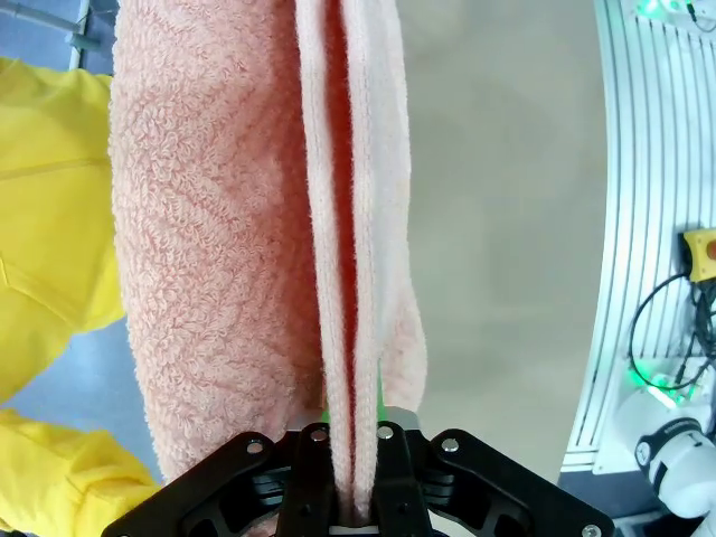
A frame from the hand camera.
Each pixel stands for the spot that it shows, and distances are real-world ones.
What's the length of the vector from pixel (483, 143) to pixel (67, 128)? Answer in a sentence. It comes to 47.9 centimeters.
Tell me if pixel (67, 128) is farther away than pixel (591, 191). No.
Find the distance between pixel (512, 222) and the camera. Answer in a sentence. It's about 44.4 centimeters away.
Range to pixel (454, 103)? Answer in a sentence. That's 42.8 centimeters.
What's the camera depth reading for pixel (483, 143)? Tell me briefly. 43.2 centimeters or so.
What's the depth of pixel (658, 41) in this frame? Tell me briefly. About 46.9 centimeters from the camera.
